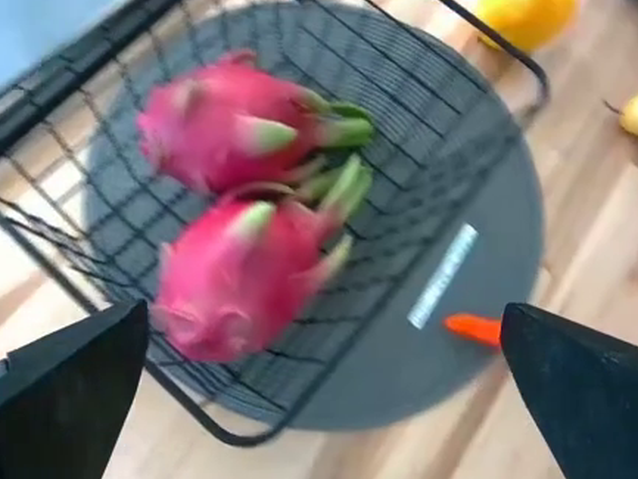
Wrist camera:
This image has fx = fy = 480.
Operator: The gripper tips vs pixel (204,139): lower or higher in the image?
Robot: Lower
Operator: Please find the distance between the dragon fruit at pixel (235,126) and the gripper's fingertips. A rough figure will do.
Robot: ~22 centimetres
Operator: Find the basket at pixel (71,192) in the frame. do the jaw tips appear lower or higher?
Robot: Lower
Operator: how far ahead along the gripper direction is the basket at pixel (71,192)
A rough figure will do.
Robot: ~26 centimetres
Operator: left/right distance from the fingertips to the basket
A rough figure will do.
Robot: Left by 18 centimetres
